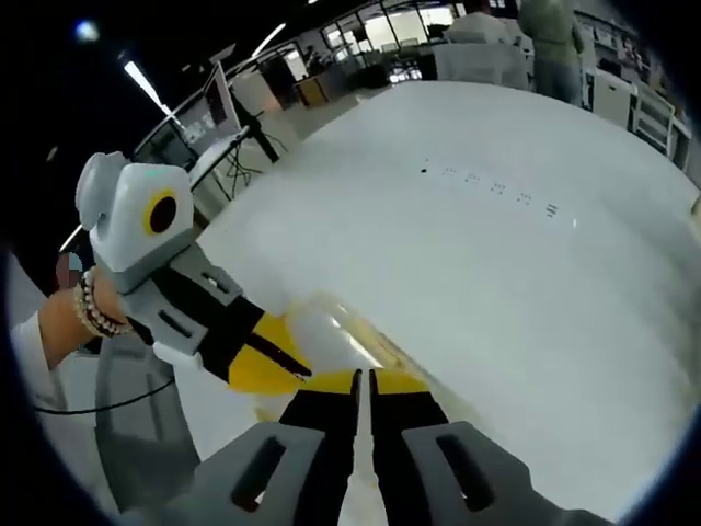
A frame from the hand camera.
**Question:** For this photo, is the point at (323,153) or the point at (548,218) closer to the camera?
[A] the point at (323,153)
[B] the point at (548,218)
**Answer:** B

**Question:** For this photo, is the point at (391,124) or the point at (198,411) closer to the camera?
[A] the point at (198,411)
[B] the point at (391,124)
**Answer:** A

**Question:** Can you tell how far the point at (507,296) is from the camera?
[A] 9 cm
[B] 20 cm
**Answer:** B

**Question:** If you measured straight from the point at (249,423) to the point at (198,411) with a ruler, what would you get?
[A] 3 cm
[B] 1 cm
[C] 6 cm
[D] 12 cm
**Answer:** D

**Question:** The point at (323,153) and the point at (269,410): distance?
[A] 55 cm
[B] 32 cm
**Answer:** A

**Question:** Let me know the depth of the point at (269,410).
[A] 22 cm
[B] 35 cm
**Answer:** A

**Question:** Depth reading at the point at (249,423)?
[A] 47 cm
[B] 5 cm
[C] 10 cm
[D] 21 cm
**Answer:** D

